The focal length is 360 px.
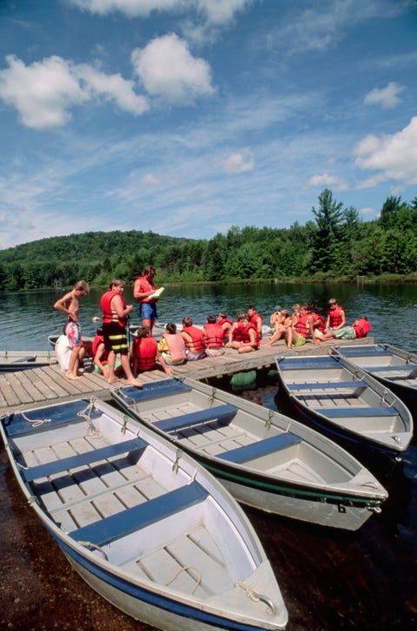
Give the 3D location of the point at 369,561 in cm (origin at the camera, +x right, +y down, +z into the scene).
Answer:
(190, 291, 429)

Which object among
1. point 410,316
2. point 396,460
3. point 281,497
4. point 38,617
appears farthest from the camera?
point 410,316

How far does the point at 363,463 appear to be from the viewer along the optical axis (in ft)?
20.0

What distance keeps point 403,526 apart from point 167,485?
3.28m

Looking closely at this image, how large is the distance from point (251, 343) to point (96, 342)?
471 cm

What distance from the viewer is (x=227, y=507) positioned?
3.72m

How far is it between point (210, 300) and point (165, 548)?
4333cm

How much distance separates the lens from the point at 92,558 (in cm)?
309

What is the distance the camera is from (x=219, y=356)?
10656 millimetres

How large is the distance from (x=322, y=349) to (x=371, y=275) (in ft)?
183

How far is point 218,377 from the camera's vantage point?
10.4 m

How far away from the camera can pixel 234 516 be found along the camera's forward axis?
3.58 meters

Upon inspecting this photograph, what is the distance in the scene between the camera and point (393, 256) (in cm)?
6084

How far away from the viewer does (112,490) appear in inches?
180

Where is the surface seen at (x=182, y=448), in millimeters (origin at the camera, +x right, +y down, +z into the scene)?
(-391, 2030, 5555)

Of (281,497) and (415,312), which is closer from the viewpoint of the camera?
(281,497)

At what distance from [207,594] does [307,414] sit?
4.22 m

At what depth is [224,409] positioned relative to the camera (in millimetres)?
6617

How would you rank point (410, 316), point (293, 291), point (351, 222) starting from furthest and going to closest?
point (351, 222) > point (293, 291) > point (410, 316)

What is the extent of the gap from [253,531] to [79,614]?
6.66 ft

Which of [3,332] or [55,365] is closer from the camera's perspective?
[55,365]

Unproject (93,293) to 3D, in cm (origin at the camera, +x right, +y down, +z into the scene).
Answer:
(-2447, -462, 7731)

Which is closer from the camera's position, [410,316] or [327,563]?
[327,563]
